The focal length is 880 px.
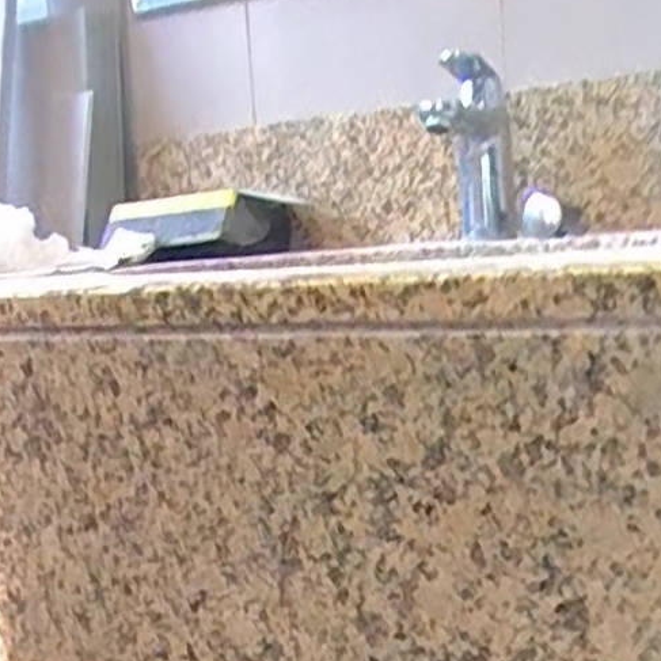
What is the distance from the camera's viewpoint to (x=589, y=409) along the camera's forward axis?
311 millimetres

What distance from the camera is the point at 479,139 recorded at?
2.659 feet

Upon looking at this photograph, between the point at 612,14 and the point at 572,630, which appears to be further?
the point at 612,14

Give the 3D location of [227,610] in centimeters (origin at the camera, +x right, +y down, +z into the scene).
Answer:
(-4.6, 12.3, 39.2)

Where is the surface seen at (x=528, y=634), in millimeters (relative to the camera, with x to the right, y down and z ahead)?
(74, 113, 331)

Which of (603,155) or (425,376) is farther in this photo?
(603,155)

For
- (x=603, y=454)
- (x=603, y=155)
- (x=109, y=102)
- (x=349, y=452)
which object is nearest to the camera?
(x=603, y=454)

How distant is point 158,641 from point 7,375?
0.485ft

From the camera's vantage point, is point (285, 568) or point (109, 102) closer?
point (285, 568)

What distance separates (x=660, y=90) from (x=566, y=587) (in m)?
0.627

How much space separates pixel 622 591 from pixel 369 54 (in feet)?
3.717

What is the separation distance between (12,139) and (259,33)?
32.8 cm

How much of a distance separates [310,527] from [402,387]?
74 mm

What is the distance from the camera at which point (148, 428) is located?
1.307 ft

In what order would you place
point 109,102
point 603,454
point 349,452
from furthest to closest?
1. point 109,102
2. point 349,452
3. point 603,454

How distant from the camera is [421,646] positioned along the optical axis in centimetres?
35.0

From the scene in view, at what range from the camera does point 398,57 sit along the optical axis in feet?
4.524

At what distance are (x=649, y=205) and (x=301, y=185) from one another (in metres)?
0.385

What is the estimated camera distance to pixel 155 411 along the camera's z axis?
0.397m

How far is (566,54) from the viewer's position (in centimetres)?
90.8

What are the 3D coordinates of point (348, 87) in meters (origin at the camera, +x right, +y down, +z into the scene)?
(0.027, -0.373, 1.343)

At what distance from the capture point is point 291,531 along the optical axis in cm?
37.2

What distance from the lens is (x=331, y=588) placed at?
1.199 ft
